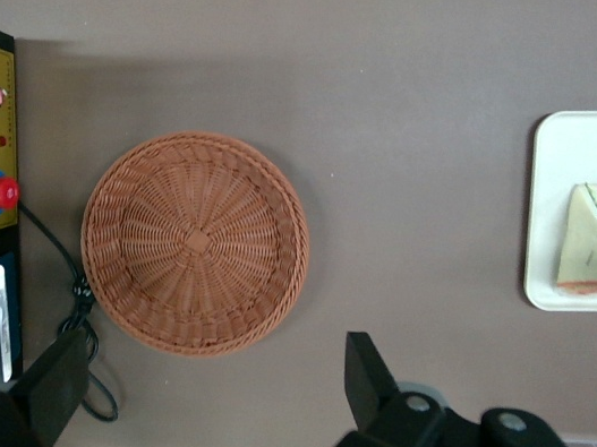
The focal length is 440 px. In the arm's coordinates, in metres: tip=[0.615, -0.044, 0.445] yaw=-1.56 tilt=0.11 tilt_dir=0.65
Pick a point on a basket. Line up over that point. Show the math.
Basket: at (195, 242)
Where the gripper would land: (261, 211)
Gap right in the image ~ -0.090 m
Gap up in the image ~ -0.042 m
Image right, in the arm's axes = (cos(yaw), sin(yaw)) = (cos(-1.56), sin(-1.56)) = (0.011, -1.000)
Image up, in the arm's axes = (-sin(yaw), cos(yaw)) = (1.000, 0.011)
Move = gap right * image right + gap up * image up = -0.090 * (0.011, -1.000) + (-0.042) * (1.000, 0.011) = (-0.043, 0.090) m
Target = tip + move = (0.615, -0.044) + (-0.043, 0.090) = (0.572, 0.046) m
Distance to move = sqrt((-0.043)**2 + 0.090**2) = 0.100 m
Lined up before the move (within 0.02 m)? 0.100 >= 0.02, so no
